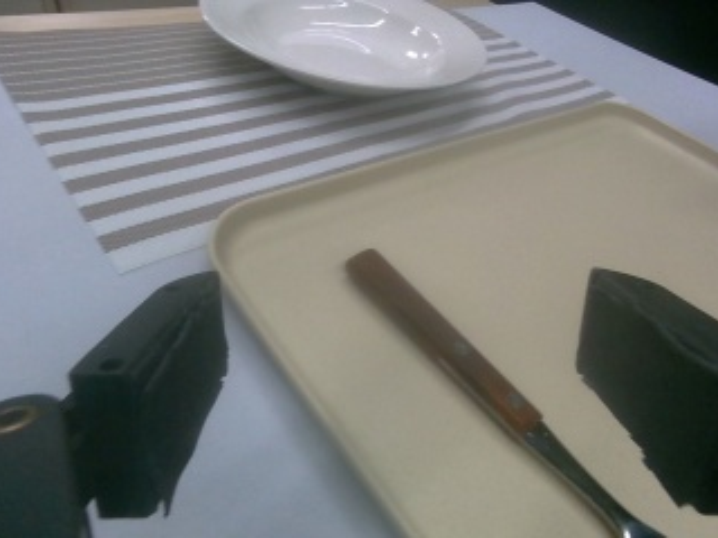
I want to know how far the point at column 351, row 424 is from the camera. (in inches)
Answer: 6.6 in.
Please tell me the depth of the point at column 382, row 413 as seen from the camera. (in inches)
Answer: Looks like 6.9 in.
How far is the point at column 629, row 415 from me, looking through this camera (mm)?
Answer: Approximately 82 mm.
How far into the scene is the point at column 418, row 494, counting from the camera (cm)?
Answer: I'd say 15.5 cm.
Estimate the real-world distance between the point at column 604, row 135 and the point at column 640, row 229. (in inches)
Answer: 4.6 in
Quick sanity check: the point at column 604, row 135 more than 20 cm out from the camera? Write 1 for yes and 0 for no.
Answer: 1
